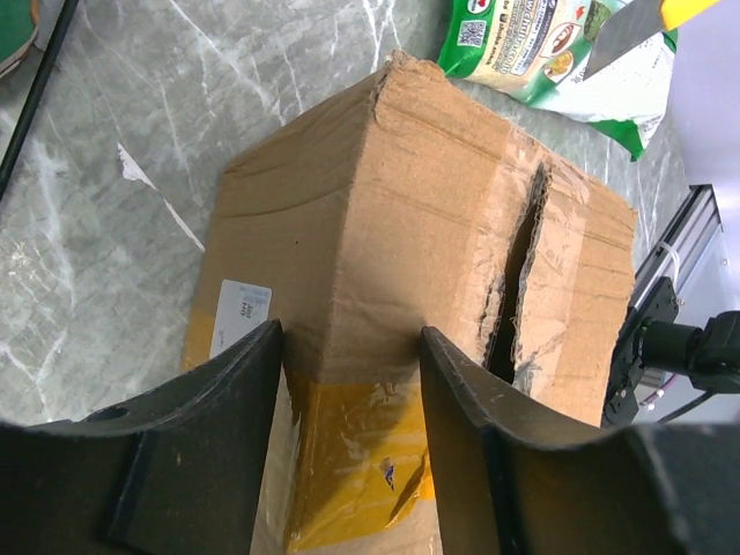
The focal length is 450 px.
### Turn the picture a quarter turn counterclockwise: would the label at [243, 309] be below or above the yellow utility knife at [643, 17]?
below

### A vertical partition drawn in the image halfway between the label at [243, 309] and the yellow utility knife at [643, 17] splits the picture in two. Which part holds the label at [243, 309]: right or left?
left

